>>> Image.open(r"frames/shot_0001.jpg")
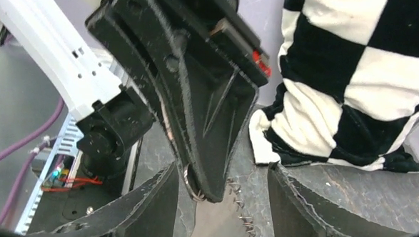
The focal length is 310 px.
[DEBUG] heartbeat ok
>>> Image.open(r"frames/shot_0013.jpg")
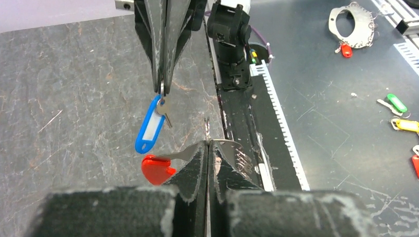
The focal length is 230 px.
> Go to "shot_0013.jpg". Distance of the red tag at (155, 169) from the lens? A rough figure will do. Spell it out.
seventeen centimetres
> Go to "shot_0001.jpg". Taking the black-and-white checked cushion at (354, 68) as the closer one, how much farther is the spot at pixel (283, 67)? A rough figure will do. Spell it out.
eleven centimetres
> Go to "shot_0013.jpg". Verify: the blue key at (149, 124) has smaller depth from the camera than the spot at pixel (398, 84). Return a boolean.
true
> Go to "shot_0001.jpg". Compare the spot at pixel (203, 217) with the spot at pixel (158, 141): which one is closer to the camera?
the spot at pixel (203, 217)
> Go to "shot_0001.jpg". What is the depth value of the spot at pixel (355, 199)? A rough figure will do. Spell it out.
sixty-one centimetres
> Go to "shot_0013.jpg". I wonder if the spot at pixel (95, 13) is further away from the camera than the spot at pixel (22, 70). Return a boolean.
true
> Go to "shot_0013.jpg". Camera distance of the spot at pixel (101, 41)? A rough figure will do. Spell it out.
sixty-five centimetres
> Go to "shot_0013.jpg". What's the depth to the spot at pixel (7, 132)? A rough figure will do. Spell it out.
fifty-one centimetres
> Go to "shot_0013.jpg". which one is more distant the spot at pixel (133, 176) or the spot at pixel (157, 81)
the spot at pixel (133, 176)
